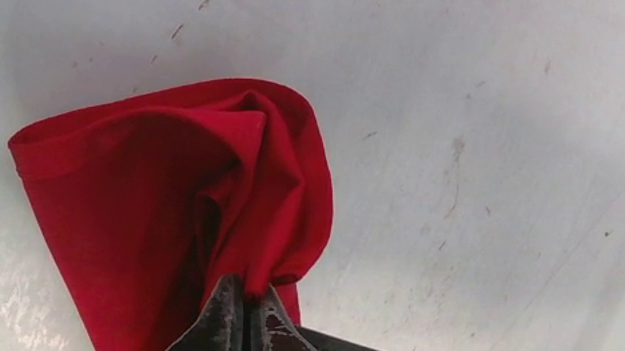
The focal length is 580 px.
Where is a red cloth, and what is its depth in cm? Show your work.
Position in the image: (176, 180)
Edges: (57, 261), (326, 162)
Size in pixels = √((326 − 57)² + (261 − 162)²) = 287 px
Physical size ≈ 8.4 cm
Depth = focal length × physical size ÷ size in pixels = 580 × 8.4 ÷ 287 = 17.0 cm
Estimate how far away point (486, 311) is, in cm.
35.1
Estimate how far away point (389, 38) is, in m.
0.21
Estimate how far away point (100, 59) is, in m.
0.15
